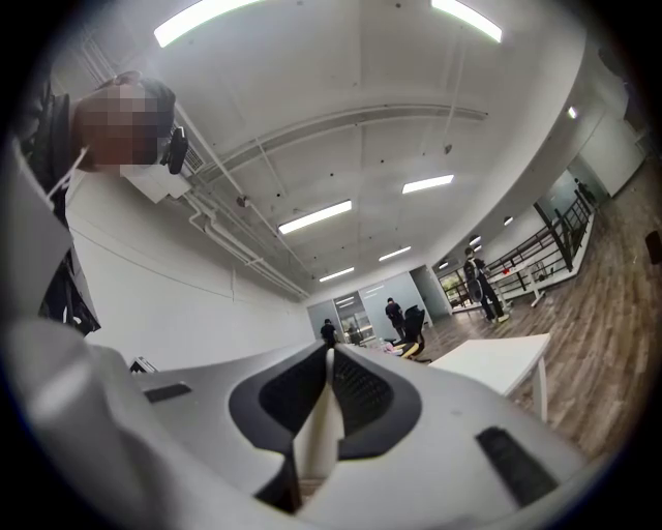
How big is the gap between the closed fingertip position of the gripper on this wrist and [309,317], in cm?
609.3

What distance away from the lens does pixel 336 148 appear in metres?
2.25

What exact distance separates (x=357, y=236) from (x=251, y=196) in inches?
134.05

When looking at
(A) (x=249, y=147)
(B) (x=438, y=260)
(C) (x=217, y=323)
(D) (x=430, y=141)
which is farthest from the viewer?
(B) (x=438, y=260)

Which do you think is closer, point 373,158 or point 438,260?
point 373,158

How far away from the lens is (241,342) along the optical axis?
2.33 m

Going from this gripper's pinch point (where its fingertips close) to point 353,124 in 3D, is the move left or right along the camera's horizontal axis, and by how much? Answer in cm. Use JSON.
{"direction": "right", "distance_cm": 33.6}

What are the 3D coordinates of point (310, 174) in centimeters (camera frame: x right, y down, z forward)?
(-33.8, -160.4, 258.6)

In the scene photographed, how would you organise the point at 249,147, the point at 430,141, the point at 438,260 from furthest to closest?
the point at 438,260
the point at 430,141
the point at 249,147

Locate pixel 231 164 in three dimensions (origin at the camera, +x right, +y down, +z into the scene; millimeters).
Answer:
(-1390, -1401, 1769)

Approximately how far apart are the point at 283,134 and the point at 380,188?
97.56 inches

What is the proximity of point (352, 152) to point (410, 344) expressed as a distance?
3.04 meters

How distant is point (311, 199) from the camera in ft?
10.25

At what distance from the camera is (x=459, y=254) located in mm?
5095

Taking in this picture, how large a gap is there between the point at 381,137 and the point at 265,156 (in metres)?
1.98

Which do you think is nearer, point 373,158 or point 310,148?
point 310,148

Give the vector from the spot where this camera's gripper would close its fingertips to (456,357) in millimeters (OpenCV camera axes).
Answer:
(764, 511, 582)

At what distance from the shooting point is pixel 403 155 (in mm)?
2637

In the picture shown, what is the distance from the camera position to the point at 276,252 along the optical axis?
14.167 ft

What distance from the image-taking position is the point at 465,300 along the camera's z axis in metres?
4.55

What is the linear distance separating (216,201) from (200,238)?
2.406ft

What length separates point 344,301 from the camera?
579.6cm

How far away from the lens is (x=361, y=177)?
295.9 centimetres

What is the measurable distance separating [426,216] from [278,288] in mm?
5655

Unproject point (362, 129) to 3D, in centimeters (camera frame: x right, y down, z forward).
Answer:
(53.3, -215.0, 203.5)

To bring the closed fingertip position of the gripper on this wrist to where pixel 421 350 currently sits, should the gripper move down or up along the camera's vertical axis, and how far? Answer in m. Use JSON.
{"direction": "down", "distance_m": 1.382}

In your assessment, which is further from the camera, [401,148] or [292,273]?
[292,273]
